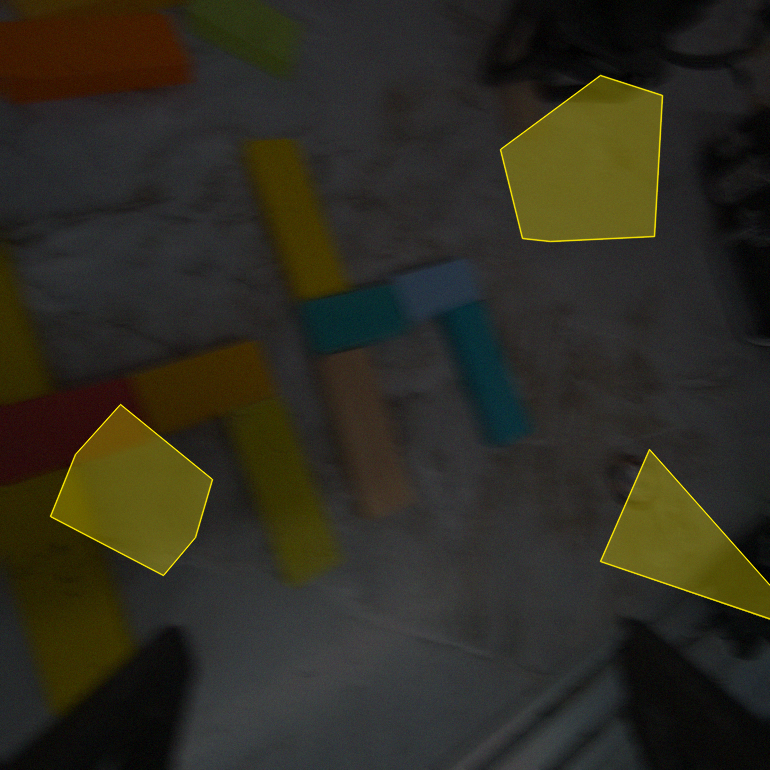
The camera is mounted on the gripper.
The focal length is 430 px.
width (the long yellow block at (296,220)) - 3 cm.
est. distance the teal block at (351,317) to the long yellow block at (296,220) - 6 cm.
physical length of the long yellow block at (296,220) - 9 cm.
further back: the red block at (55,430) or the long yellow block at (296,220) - The long yellow block.
